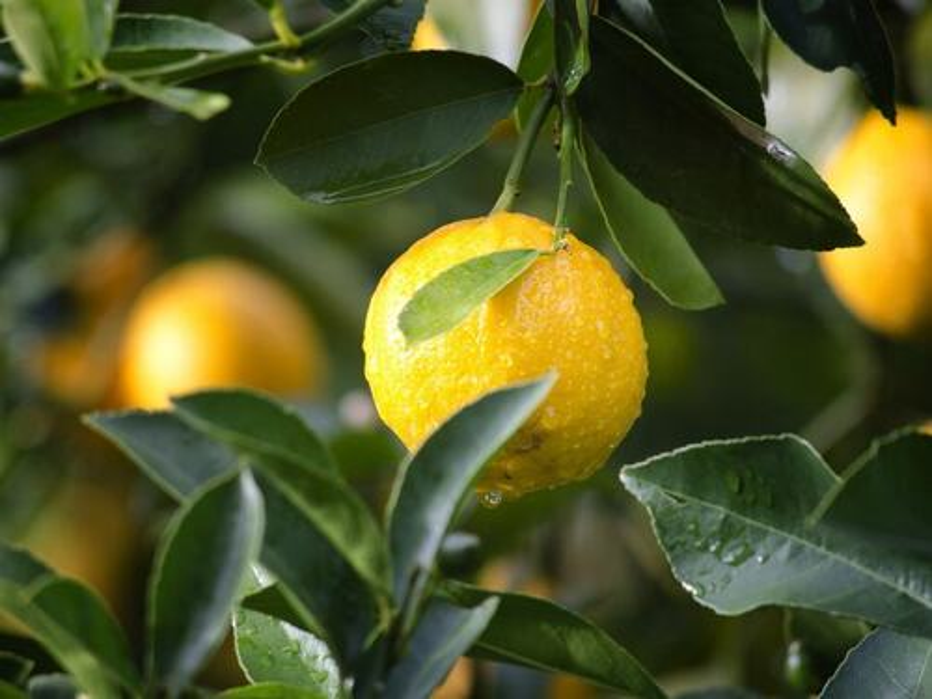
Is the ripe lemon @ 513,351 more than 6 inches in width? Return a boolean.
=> False
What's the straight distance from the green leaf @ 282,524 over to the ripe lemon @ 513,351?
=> 3.2 inches.
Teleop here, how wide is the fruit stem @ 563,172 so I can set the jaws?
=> 0.1 inches.
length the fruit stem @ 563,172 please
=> 1.4 inches.
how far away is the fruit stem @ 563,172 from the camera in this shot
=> 25.3 inches.
